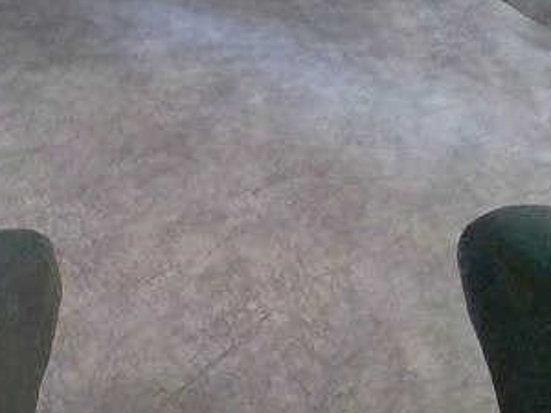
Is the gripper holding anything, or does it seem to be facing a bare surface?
Facing a bare surface
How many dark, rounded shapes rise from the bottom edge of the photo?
There are two dark, rounded shapes rising from the bottom edge.
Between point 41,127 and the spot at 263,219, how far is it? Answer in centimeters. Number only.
11.3
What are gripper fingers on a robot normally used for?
They are used to grasp and hold objects.
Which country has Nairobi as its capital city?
Kenya
